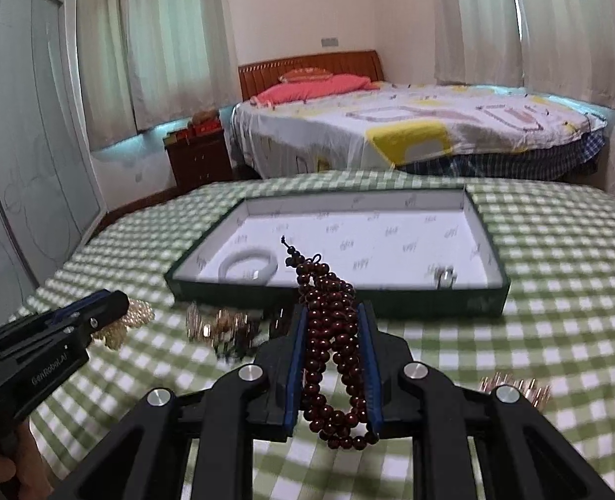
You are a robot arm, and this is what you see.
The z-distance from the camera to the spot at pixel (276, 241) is 390 mm.
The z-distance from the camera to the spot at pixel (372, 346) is 87 mm.
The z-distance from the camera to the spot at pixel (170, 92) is 2022 mm.
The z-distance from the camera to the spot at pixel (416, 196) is 387 mm.
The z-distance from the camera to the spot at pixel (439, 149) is 631 mm.
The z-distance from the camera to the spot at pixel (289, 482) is 142 mm.
